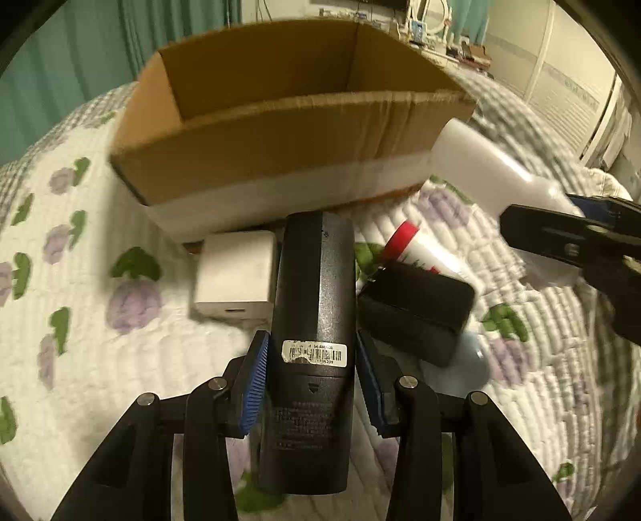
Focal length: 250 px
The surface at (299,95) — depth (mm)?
Roughly 241 millimeters.
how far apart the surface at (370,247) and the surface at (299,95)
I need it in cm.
The distance is about 21.2 centimeters.
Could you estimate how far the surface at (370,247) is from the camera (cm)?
That's 18.2 centimeters.
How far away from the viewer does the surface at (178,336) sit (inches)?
Its depth is about 5.1 inches.
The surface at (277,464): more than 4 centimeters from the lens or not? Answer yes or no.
yes
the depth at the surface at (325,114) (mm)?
It's about 91 millimeters away.
